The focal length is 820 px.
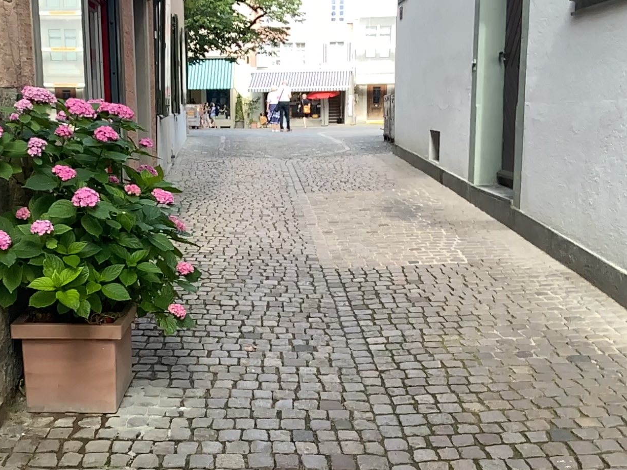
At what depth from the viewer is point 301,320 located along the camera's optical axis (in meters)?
4.63

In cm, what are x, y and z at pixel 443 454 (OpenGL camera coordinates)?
(48, -82, -309)

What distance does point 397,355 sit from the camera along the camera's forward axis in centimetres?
411

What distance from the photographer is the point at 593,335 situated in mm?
4329

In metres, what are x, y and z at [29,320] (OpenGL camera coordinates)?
(-1.19, -0.36, -3.35)

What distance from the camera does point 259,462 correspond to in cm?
299

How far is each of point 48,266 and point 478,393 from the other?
191cm

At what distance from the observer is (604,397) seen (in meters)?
3.56

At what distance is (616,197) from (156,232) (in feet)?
9.52

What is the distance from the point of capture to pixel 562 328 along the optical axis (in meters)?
4.45

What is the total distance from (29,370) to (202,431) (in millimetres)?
777

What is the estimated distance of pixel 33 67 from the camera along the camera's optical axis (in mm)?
3653

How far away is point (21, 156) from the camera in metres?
3.03

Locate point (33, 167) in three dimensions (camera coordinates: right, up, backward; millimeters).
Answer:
(-1081, 262, -3079)

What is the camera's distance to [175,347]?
408cm

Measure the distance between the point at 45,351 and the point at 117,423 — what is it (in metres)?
0.44
